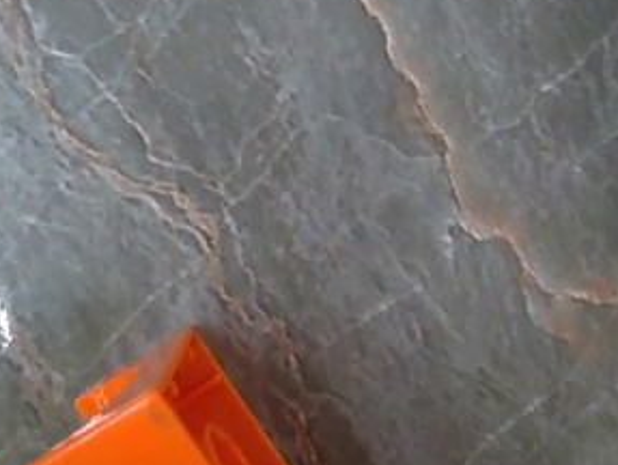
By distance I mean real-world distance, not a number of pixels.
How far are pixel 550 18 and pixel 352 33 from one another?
0.081 feet

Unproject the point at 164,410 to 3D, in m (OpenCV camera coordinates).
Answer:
(-0.014, 0.017, 0.079)

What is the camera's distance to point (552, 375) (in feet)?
0.367

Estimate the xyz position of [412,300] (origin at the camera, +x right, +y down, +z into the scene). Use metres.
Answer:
(0.013, 0.009, 0.110)

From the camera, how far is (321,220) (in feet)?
0.358

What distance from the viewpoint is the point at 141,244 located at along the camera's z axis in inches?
4.28

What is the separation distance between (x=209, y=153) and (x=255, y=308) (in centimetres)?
2.1

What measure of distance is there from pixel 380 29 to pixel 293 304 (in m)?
0.036

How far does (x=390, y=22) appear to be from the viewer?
4.22 inches

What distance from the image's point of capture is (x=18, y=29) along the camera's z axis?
4.17 inches

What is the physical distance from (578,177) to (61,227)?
67mm

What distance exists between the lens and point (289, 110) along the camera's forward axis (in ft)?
0.354

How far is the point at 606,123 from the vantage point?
0.358 feet

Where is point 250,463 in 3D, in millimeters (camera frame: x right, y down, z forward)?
(-7, 27, 97)

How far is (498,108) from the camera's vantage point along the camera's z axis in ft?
0.356

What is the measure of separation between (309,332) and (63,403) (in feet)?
0.113

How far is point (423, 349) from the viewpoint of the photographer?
111 mm

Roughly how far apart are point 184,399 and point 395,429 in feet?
0.118
